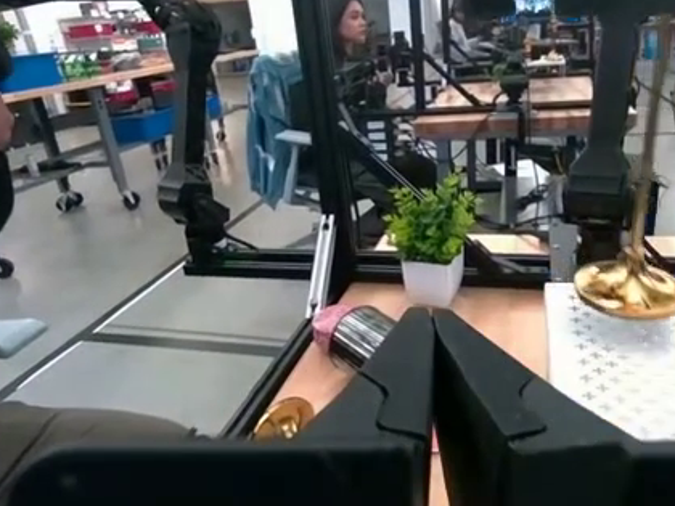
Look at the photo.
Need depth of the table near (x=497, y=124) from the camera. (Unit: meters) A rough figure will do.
1.8 m
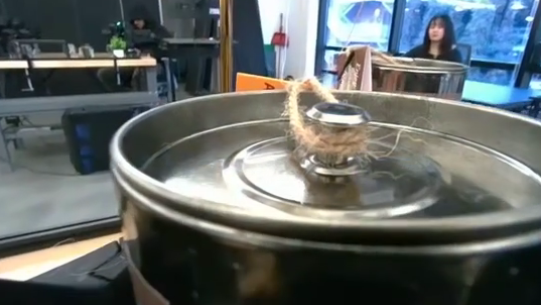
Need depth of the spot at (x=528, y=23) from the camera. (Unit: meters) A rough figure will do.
2.8 m
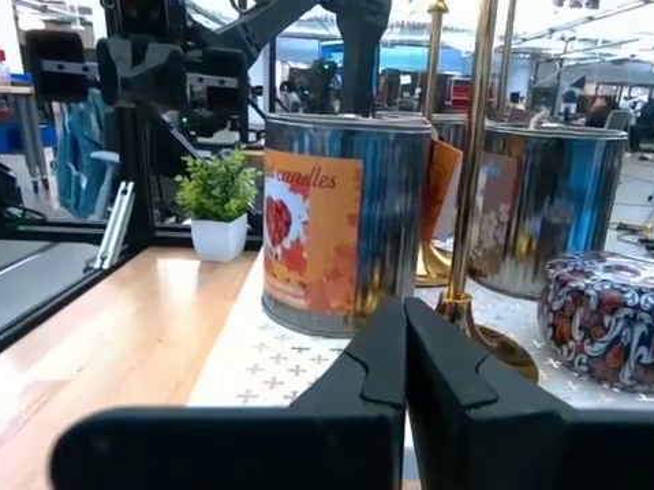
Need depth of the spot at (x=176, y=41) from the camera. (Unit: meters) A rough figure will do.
0.5 m
